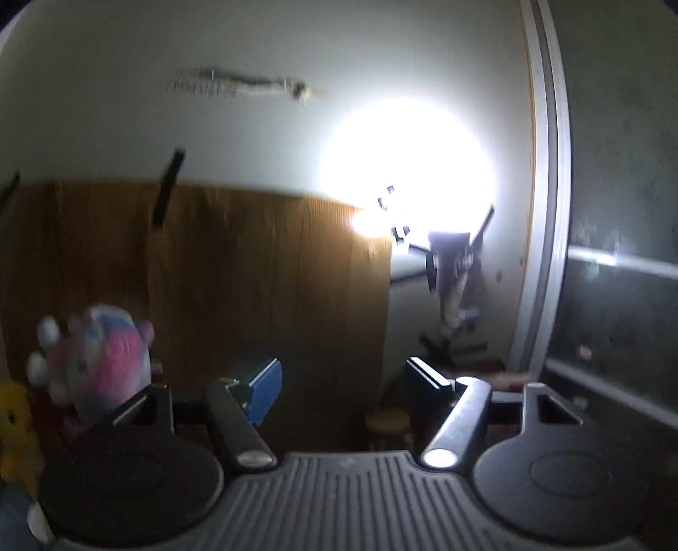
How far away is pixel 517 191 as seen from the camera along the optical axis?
0.661 m

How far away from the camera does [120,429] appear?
0.195ft

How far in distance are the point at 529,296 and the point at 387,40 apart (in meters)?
0.676

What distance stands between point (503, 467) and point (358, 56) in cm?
64.4

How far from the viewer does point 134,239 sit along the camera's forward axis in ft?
1.304

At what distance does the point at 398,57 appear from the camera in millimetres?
504

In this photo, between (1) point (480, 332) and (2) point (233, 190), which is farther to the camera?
(1) point (480, 332)

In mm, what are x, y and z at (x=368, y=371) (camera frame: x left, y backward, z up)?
(-41, -579, -152)

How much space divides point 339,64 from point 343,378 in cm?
58.3

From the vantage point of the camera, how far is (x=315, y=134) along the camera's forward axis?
483 millimetres

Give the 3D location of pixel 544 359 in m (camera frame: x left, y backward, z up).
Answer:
(-0.480, -0.648, -0.167)

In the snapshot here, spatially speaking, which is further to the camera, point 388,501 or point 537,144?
point 537,144

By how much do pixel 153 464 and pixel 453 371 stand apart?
26.99 inches

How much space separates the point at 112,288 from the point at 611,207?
3.169ft

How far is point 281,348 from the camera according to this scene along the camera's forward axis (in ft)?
1.675

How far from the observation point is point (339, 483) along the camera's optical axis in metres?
0.054

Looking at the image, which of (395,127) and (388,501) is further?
(395,127)

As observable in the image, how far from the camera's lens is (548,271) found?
0.660m

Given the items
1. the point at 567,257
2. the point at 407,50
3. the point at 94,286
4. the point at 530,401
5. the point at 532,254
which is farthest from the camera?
the point at 532,254

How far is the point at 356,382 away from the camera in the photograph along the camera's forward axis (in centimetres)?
57.4

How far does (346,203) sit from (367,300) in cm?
17.0

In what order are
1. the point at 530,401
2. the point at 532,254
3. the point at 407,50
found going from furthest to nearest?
the point at 532,254 → the point at 407,50 → the point at 530,401

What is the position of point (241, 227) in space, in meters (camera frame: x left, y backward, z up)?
(0.160, -0.455, 0.097)
